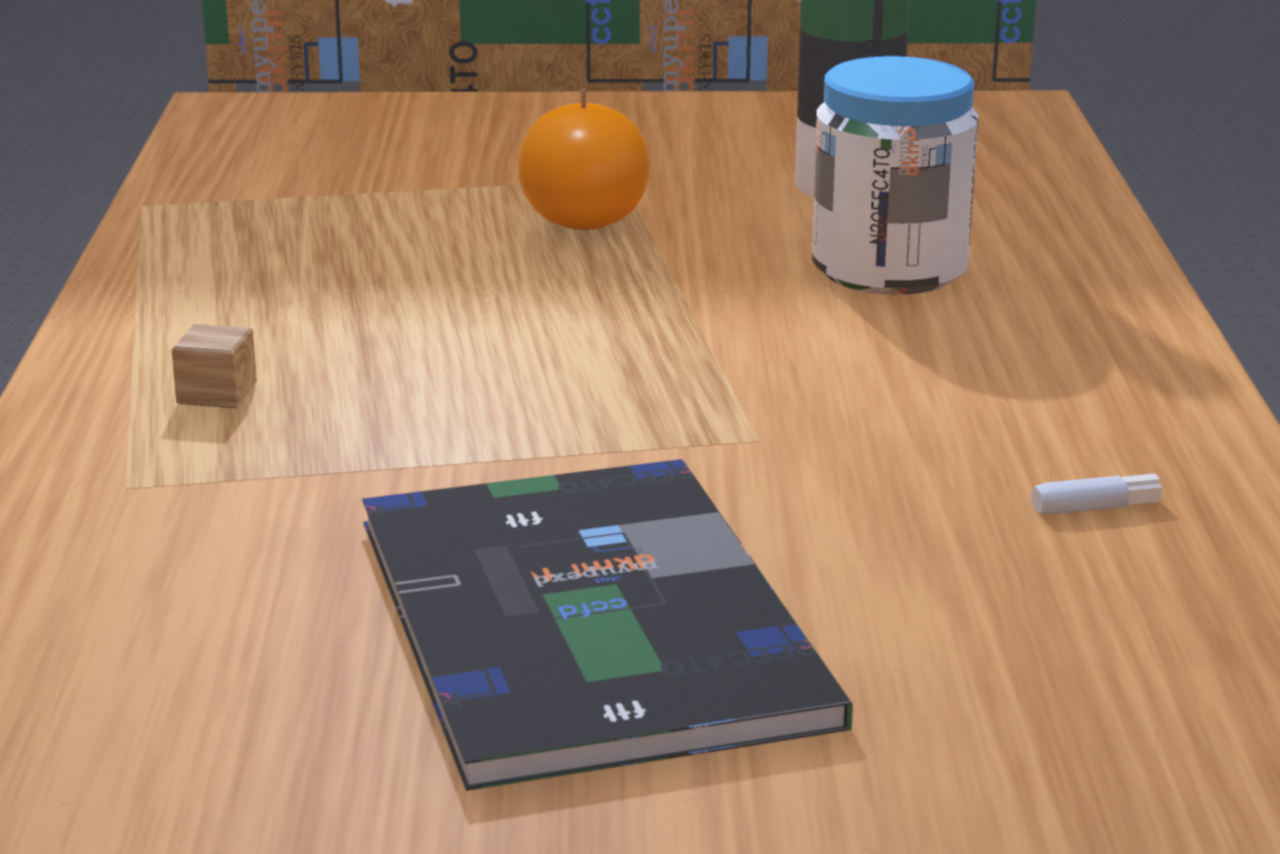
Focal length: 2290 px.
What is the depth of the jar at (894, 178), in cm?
117.9
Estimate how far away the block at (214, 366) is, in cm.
103.3
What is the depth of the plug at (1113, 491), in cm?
96.1
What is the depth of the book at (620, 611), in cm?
86.3
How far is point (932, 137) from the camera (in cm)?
112.1
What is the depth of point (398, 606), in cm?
86.9
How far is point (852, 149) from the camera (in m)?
1.130
